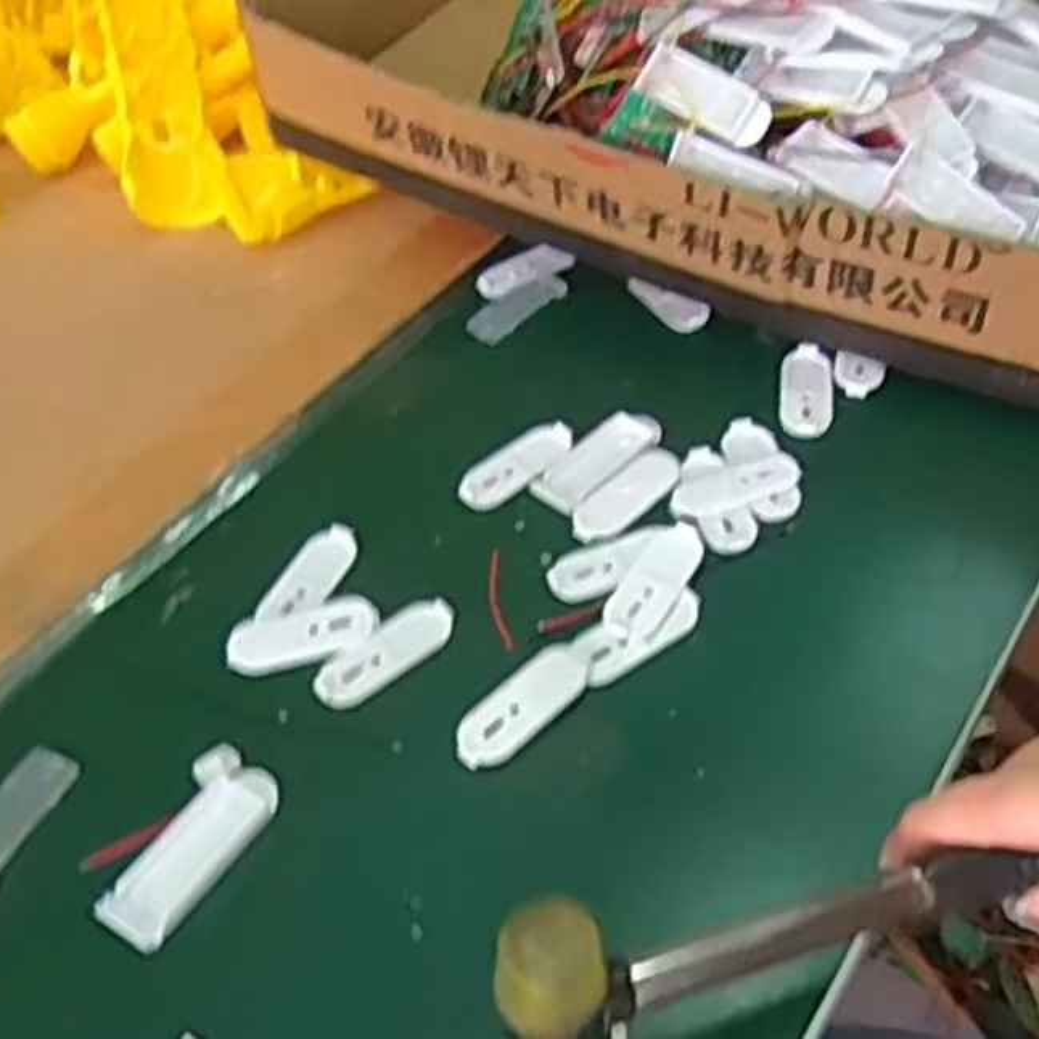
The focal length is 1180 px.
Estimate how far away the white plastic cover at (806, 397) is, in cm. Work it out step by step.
Edges: (805, 342), (805, 439)
Real span: about 3.9 cm
Span in pixels = 439 - 342 = 97 px
Depth = focal length * real span / span in pixels = 1180 * 3.9 / 97 = 47.4 cm
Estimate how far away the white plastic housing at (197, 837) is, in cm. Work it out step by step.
Edges: (258, 767), (128, 944)
Real span: about 6.5 cm
Span in pixels = sqrt((258 - 128)^2 + (944 - 767)^2) = 220 px
Depth = focal length * real span / span in pixels = 1180 * 6.5 / 220 = 34.9 cm
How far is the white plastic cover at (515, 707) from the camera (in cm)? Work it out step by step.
Edges: (459, 761), (584, 650)
Real span: about 5.4 cm
Span in pixels = sqrt((584 - 459)^2 + (761 - 650)^2) = 167 px
Depth = focal length * real span / span in pixels = 1180 * 5.4 / 167 = 38.2 cm
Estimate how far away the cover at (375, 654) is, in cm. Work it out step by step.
Edges: (319, 700), (452, 607)
Real span: about 5.5 cm
Span in pixels = sqrt((452 - 319)^2 + (700 - 607)^2) = 162 px
Depth = focal length * real span / span in pixels = 1180 * 5.5 / 162 = 40.1 cm
